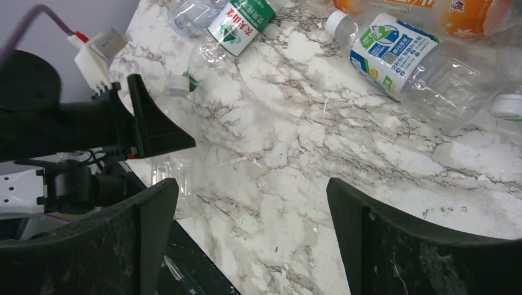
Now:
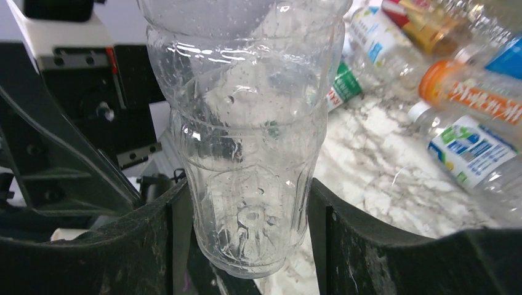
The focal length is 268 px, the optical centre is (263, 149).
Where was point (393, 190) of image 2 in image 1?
[325, 118]
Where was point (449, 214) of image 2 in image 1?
[382, 129]
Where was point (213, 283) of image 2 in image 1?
[163, 264]
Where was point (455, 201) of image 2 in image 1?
[386, 114]
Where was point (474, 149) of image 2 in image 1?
[395, 47]
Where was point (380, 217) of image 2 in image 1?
[317, 149]
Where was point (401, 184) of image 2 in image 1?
[332, 110]
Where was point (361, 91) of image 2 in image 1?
[274, 16]
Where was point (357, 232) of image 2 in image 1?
on the gripper
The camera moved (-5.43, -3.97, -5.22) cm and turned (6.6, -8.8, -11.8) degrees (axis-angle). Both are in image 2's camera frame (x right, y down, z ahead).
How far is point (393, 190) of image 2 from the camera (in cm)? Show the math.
Match in image 1: (325, 118)
Lens distortion: small
Without the rotation = (325, 118) rotated by (-6.6, 8.8, 11.8) degrees = (372, 166)
Shift in y = 166 - 190 = -24 px
Pixels from centre = 166 - 149 = 17 px
Depth = (focal length * move down - pixels from centre * move ahead) / shift = (268 * (-3.97) - 17 * (-5.22)) / (-24) = (-1063.96 - (-88.74)) / (-24) = -975.22 / (-24) = 40.6 cm
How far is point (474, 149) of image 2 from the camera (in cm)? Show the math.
Match in image 1: (395, 47)
Lens distortion: small
Without the rotation = (395, 47) rotated by (-6.6, 8.8, 11.8) degrees = (462, 108)
Shift in y = 108 - 149 = -41 px
Pixels from centre = 108 - 149 = -41 px
Depth = (focal length * move down - pixels from centre * move ahead) / shift = (268 * (-3.97) - (-41) * (-5.22)) / (-41) = (-1063.96 - 214.02) / (-41) = -1277.98 / (-41) = 31.2 cm
